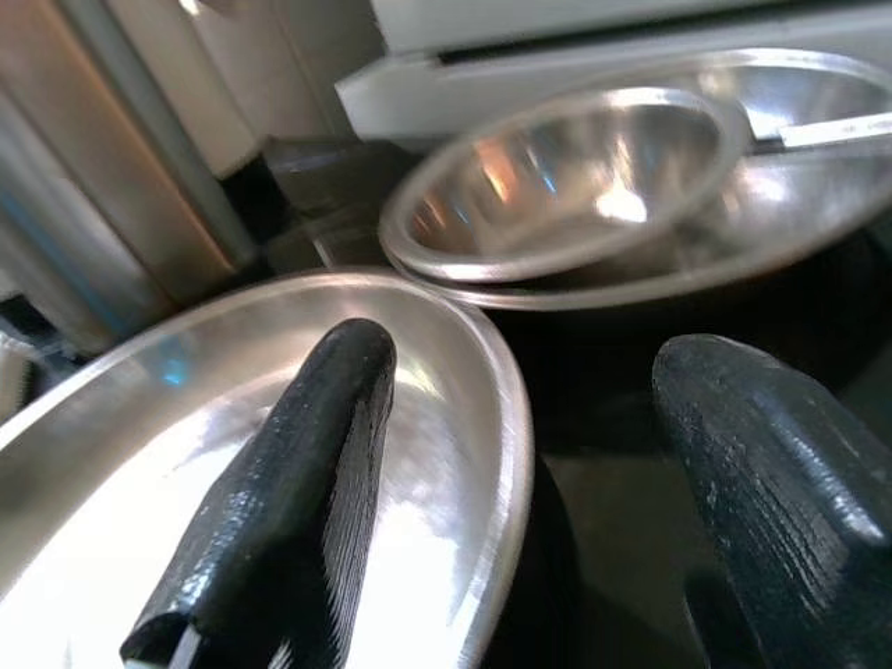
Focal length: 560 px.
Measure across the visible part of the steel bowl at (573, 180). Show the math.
Actual size: about 12.2 cm
Edge pixels: (382, 244), (746, 123)
Size in the image = sqrt((746 - 382)^2 + (244 - 123)^2) = 384 px
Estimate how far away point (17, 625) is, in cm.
16.2
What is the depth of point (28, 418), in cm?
18.6
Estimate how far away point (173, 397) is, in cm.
21.0
